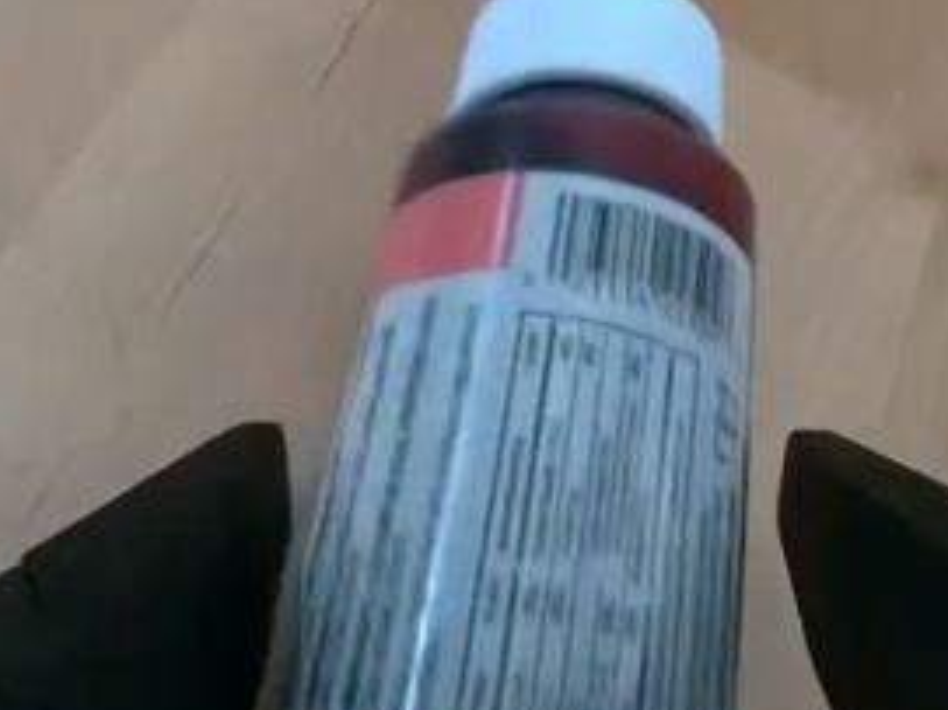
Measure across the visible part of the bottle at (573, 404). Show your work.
True size ≈ 3.1 cm
Endpoints: (351, 383), (748, 421)
Size in the image = √((748 − 351)² + (421 − 383)²) = 399 px
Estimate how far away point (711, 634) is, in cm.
8.0
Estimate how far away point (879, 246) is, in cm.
12.2
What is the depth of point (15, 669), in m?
0.061
